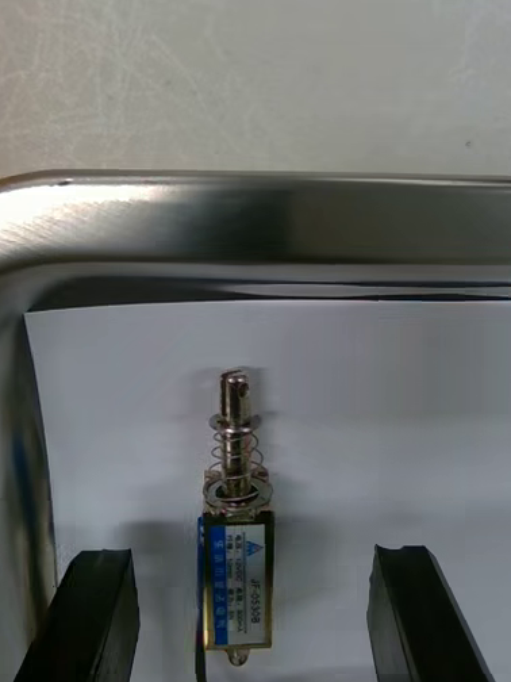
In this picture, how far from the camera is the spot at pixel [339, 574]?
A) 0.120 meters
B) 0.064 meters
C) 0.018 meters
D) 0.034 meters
A)
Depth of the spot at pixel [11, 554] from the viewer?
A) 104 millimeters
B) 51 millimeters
A)
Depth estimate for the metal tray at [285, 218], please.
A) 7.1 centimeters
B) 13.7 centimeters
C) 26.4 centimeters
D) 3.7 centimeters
A)
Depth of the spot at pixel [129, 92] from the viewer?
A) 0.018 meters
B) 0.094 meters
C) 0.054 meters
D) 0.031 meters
B)
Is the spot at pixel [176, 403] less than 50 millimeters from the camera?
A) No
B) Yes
A)
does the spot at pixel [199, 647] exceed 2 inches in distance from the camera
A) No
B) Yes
B)
